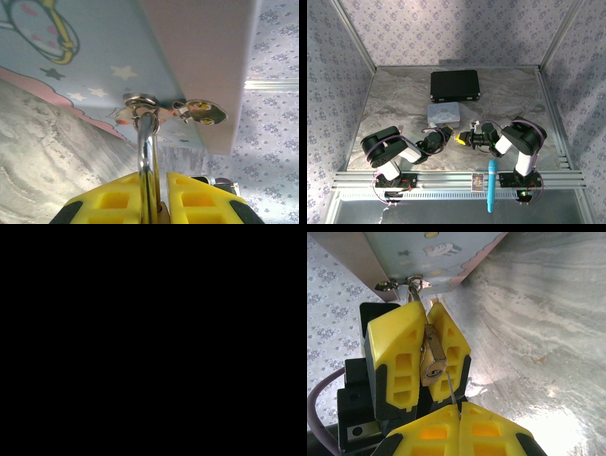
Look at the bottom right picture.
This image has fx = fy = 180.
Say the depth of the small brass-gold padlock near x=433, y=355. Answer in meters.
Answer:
Around 0.096 m.
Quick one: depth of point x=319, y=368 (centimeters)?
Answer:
Around 62.2 cm.
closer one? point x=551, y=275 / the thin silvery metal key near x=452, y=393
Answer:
Point x=551, y=275.
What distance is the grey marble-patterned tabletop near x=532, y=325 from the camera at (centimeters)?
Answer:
Around 9.7 cm.
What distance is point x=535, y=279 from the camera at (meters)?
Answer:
Around 0.084 m.
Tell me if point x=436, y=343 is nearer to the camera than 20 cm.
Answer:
Yes.
